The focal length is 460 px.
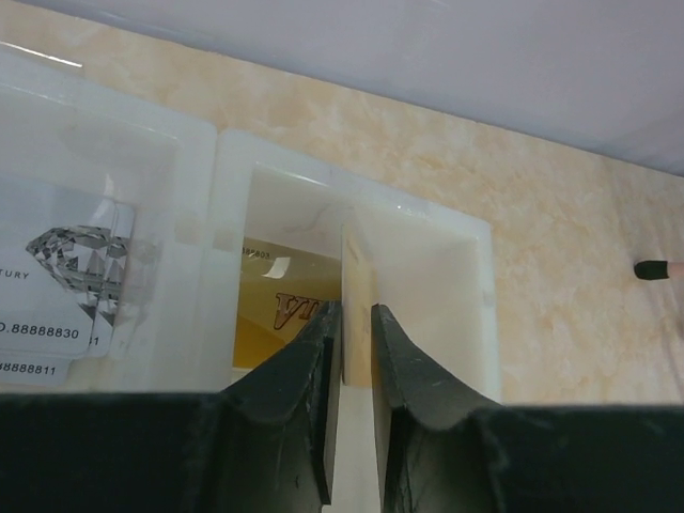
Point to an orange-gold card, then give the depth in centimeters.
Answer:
(266, 310), 19.4 centimeters

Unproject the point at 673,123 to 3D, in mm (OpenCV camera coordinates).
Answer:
(324, -130, 439)

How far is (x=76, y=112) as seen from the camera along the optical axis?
0.12 metres

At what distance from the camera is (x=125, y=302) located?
0.16 metres

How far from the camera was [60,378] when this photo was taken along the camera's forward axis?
0.539 feet

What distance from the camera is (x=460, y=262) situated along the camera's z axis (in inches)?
7.63

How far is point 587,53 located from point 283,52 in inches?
7.92

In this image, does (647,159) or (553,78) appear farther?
(647,159)

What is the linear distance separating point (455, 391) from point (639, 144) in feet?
1.70

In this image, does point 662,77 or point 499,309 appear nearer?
point 499,309

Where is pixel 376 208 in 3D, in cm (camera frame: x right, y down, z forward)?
(1.3, -1.8, 17.1)

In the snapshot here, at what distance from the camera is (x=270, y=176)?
14.7 cm

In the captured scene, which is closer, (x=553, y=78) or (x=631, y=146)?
(x=553, y=78)

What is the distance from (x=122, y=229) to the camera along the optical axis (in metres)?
0.16

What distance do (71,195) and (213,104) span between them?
9.4 centimetres

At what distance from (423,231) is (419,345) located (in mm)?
53

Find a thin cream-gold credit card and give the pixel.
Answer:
(358, 267)

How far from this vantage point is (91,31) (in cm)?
20.1

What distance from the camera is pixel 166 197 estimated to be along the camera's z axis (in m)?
0.12
